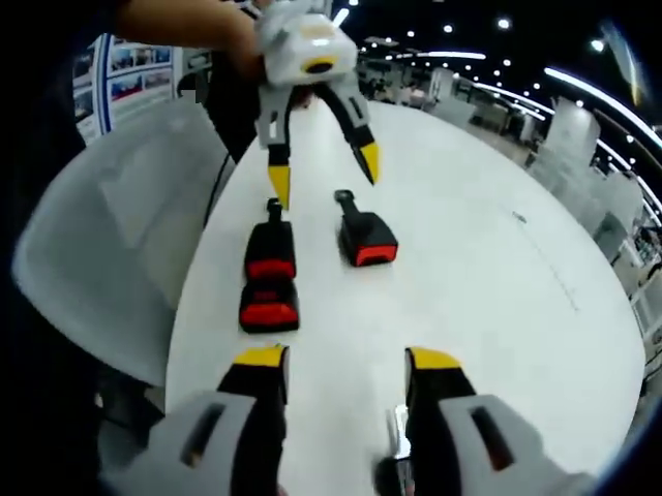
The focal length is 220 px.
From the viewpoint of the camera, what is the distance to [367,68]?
3.75m

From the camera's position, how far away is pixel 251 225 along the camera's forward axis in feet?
0.89

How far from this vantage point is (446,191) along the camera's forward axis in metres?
0.39

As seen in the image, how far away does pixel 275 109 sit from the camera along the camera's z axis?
0.544 ft

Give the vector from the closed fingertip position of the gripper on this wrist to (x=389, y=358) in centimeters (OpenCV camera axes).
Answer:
(3.9, 2.6, 4.3)

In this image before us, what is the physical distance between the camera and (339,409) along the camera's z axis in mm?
136

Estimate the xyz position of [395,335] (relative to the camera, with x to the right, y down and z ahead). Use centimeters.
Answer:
(5.2, 7.3, 18.3)

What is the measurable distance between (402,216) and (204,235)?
0.28 m

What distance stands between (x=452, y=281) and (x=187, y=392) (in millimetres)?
294

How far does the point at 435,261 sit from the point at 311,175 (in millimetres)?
264

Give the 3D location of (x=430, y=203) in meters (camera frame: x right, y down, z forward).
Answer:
(0.160, -0.089, 0.349)

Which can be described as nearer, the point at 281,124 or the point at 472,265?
the point at 281,124

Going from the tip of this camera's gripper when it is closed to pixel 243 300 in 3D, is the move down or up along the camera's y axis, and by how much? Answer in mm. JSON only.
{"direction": "up", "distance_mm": 24}

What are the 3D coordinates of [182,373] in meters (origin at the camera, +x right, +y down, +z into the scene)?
(-0.136, 0.104, 0.134)

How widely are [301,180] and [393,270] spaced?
232 mm

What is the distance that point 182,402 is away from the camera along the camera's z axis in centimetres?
11.5

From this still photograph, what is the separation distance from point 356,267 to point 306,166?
26.9cm

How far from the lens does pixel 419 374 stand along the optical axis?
0.07 meters

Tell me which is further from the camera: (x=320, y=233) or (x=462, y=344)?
(x=320, y=233)

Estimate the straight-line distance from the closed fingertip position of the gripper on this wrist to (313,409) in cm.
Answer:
6.0

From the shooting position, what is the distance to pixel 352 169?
1.345 ft

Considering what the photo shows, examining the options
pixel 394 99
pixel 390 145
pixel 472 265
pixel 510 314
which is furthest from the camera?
pixel 394 99

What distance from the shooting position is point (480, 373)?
154 mm

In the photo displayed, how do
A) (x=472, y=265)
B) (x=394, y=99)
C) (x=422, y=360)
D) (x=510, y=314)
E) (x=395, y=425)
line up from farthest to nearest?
(x=394, y=99)
(x=472, y=265)
(x=510, y=314)
(x=395, y=425)
(x=422, y=360)

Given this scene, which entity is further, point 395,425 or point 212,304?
point 212,304

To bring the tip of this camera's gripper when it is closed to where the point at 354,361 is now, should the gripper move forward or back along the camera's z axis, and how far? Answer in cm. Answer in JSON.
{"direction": "forward", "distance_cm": 4.0}

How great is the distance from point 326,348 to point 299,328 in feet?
0.10
